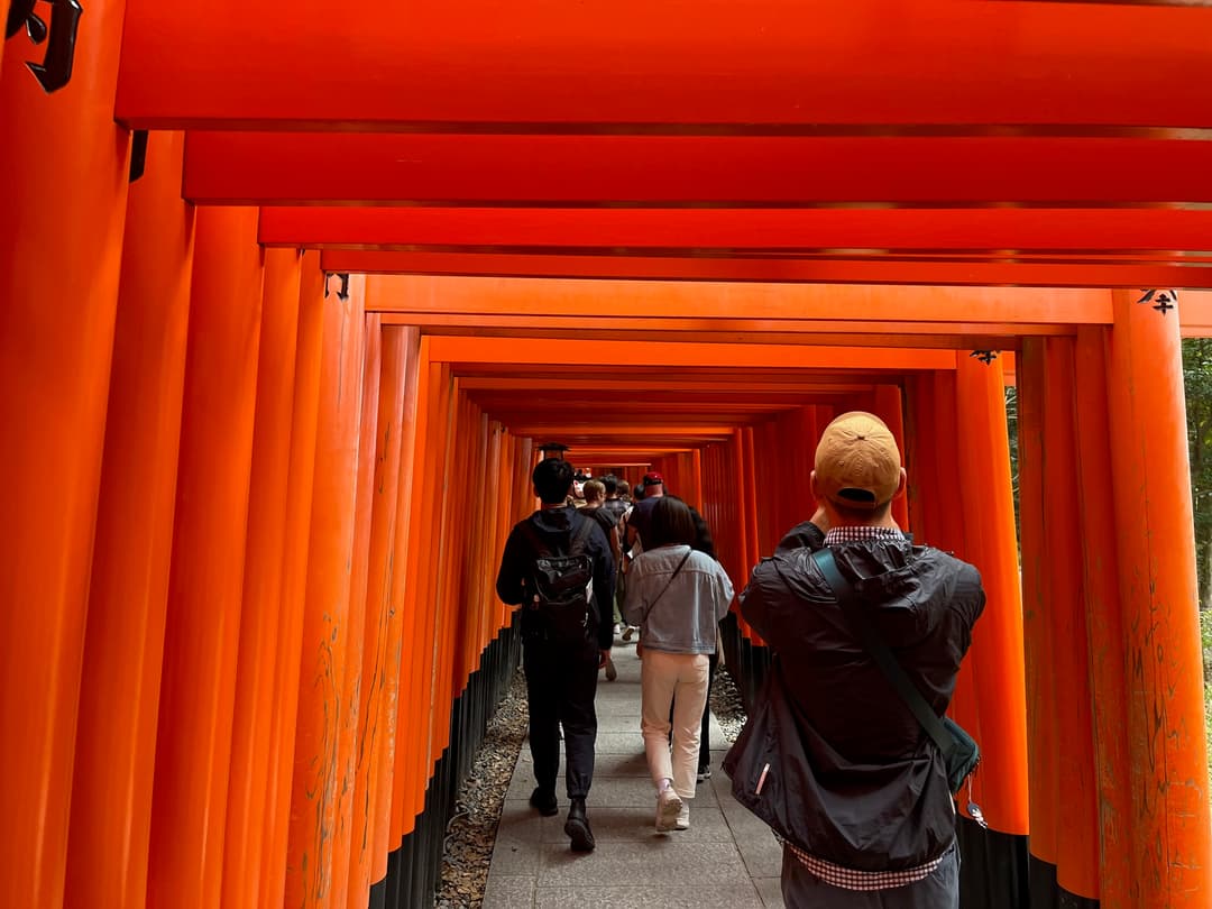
Please tell me how long the black backpack is. Answer in meters. Number only.
0.52
What would you say the width of the tan baseball cap located at (859, 460) is in meters? Number only.
0.18
I'd like to know the width of the black backpack. Answer in meters. Number only.
0.27
Estimate the distance from the camera to the black shoulder bag located at (905, 687). Answer in meters. Number only.
2.02
